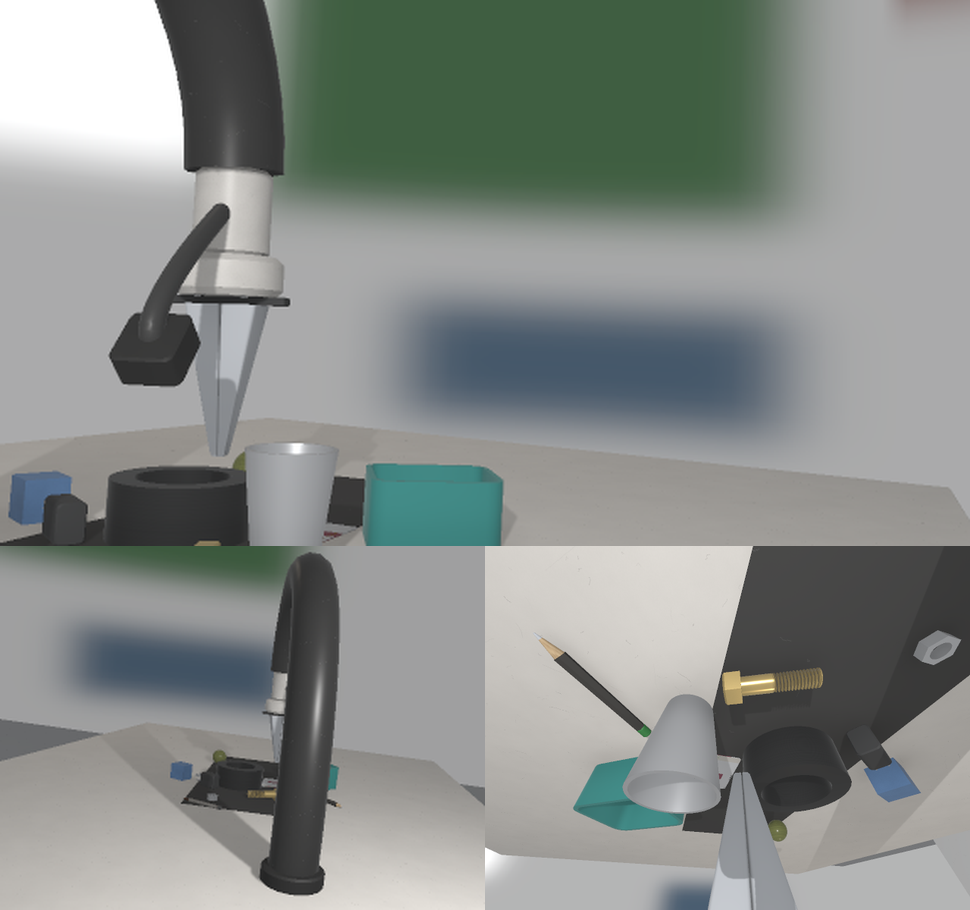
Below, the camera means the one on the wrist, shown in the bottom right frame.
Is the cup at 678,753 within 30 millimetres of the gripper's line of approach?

no

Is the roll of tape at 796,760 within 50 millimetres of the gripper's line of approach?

no

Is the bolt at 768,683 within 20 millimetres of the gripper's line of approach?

no

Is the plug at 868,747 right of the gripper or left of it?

right

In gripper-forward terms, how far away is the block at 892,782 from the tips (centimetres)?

5.0 centimetres

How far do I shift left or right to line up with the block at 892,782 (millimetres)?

194 millimetres to the right

